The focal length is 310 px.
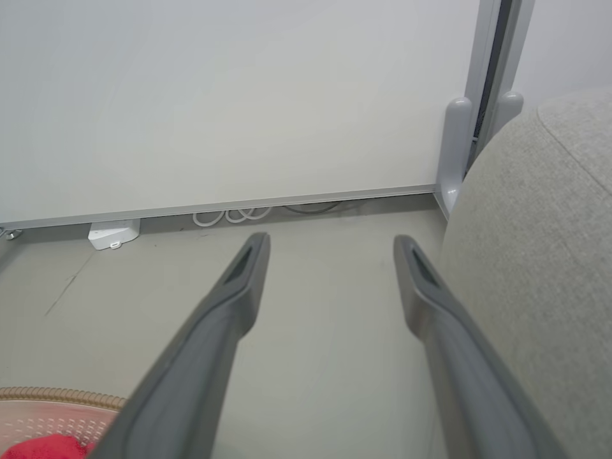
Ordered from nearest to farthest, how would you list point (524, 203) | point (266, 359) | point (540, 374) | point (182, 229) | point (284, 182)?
point (540, 374)
point (524, 203)
point (266, 359)
point (284, 182)
point (182, 229)

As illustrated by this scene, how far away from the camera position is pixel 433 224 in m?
0.606

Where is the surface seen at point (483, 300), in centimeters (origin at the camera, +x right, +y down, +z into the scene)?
(13.4, 5.4, 22.4)

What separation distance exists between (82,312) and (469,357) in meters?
0.676

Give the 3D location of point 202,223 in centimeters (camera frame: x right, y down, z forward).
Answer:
(-22.4, -1.3, 70.2)

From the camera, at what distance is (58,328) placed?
0.554 metres

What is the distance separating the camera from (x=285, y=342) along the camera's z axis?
1.549 feet

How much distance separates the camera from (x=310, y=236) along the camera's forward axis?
63.4 centimetres

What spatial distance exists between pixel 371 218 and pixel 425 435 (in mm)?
395

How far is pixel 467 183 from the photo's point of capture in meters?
0.288

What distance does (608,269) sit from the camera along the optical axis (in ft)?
0.415

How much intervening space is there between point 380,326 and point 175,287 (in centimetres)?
37.0

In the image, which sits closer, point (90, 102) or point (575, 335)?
point (575, 335)

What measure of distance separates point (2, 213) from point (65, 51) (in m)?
0.413

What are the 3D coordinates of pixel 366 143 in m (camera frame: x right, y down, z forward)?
(0.102, -0.145, 0.520)

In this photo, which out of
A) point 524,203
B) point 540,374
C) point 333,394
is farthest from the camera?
point 333,394

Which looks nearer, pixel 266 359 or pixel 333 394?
pixel 333 394

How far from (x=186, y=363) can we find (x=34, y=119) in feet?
2.110

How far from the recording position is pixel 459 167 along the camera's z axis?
1.735 ft

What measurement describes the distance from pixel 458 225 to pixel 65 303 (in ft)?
2.207

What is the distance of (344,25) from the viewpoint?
40.5 centimetres

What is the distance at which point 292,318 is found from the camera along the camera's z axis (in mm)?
500
